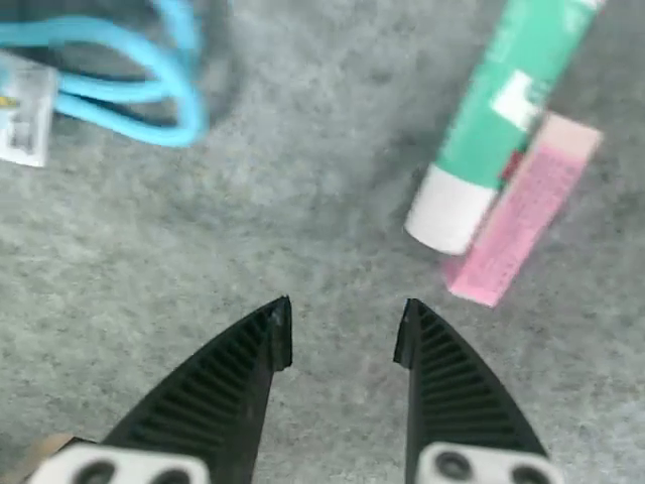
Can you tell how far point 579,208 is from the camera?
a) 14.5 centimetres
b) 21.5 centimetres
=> a
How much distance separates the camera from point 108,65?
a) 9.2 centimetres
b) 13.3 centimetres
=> b
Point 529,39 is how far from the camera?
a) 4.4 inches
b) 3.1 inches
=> a
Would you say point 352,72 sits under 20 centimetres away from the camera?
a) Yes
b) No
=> a
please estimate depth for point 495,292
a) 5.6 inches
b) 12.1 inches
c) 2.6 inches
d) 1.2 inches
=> a
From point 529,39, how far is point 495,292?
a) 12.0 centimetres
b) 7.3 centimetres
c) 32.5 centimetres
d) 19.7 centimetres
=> b
